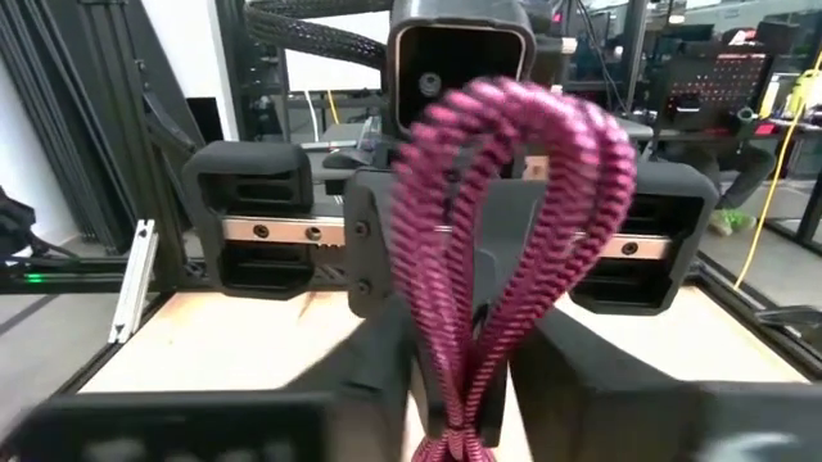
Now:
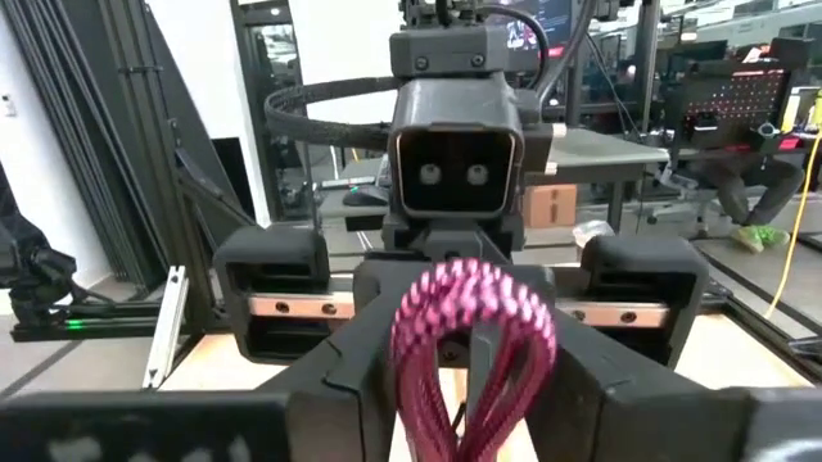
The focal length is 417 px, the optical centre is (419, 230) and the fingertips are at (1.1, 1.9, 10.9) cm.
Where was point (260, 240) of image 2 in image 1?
[234, 150]
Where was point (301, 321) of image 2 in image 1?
[281, 250]
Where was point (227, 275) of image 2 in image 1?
[200, 189]
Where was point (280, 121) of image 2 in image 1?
[260, 21]
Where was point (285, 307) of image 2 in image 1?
[264, 231]
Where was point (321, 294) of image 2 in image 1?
[304, 218]
